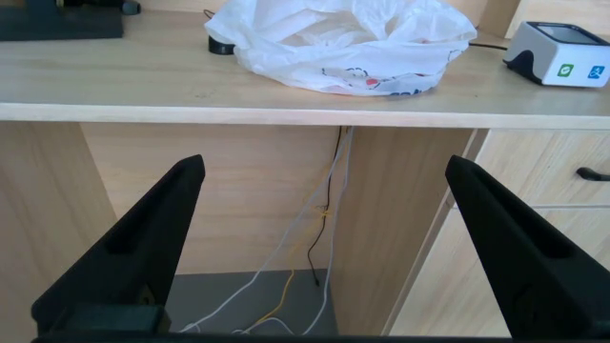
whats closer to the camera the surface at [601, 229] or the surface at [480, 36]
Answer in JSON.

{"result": "surface at [601, 229]"}

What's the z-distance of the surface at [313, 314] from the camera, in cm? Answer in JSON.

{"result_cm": 114.3}

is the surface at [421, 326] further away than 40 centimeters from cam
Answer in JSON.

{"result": true}

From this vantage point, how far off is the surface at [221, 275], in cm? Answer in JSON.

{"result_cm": 121.9}

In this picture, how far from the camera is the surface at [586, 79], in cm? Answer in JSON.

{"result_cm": 44.5}

